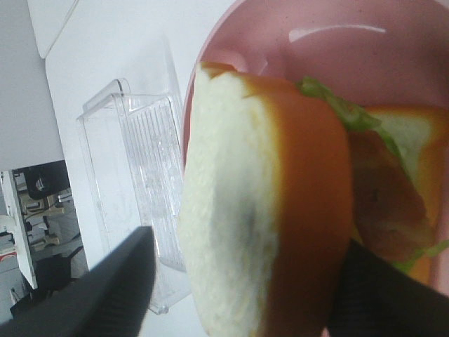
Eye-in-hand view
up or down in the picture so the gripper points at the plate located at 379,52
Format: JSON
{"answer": "up"}
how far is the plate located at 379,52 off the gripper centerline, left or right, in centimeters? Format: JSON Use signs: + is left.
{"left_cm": -6.3}
